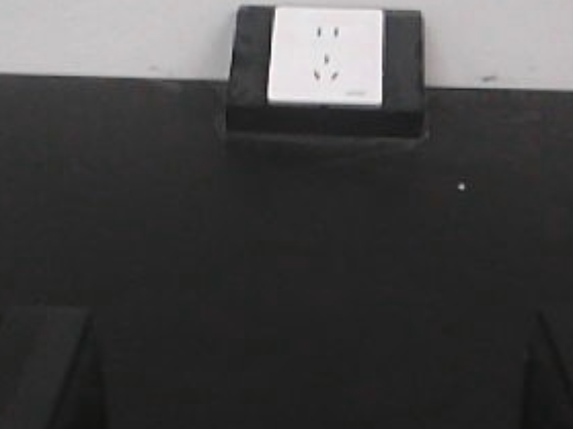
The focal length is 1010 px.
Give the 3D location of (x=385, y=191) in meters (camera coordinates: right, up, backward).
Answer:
(0.067, 0.015, -0.691)

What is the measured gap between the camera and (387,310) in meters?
0.589

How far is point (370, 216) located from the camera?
26.23 inches

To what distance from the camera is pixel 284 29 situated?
2.531 feet

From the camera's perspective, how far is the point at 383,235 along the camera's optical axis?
0.649m

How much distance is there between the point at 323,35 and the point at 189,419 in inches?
13.78

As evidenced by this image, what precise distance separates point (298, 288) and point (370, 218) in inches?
3.37

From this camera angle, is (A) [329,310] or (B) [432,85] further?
(B) [432,85]

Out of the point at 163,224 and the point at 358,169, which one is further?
the point at 358,169

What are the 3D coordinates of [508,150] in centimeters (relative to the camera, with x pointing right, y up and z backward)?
(16.1, 4.6, -73.6)

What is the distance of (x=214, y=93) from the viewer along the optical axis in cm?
81.4

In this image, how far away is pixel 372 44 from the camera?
2.498ft

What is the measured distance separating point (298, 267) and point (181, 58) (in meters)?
0.279

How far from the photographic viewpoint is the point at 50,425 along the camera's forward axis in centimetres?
9.9

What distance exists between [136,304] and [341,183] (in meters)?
0.177

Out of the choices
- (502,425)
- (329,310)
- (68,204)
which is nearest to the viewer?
(502,425)

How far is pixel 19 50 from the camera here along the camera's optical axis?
2.748 feet

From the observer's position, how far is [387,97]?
0.742 m

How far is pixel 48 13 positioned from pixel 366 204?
32.2cm

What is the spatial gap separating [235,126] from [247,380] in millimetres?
264

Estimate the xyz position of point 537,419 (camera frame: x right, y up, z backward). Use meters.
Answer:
(0.026, -0.021, -0.107)

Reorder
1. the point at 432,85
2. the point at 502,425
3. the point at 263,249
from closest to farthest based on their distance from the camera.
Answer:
the point at 502,425
the point at 263,249
the point at 432,85
